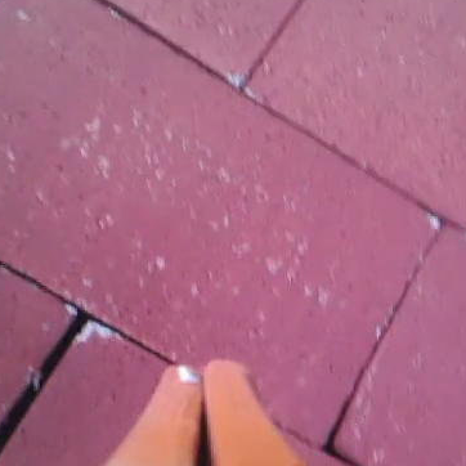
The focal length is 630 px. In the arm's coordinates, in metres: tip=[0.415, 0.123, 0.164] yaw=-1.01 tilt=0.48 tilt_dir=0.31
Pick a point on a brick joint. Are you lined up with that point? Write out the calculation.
Brick joint: pixel (122, 335)
Where the gripper would land: (157, 359)
Error right in the picture ≈ -0.014 m
Error up in the picture ≈ 0.009 m
Picture right, in the arm's axes = (cos(yaw), sin(yaw)) = (cos(-1.01), sin(-1.01)) = (0.532, -0.847)
Picture up, in the arm's axes = (-sin(yaw), cos(yaw)) = (0.847, 0.532)
Move = error right · picture right + error up · picture up = -0.014 · (0.532, -0.847) + 0.009 · (0.847, 0.532) = (0.000, 0.017) m
New position = tip + move = (0.415, 0.123) + (0.000, 0.017) = (0.415, 0.140) m
Length of the move = √(0.000² + 0.017²) = 0.017 m
Lined up (within 0.02 m)? 0.017 < 0.02, so yes
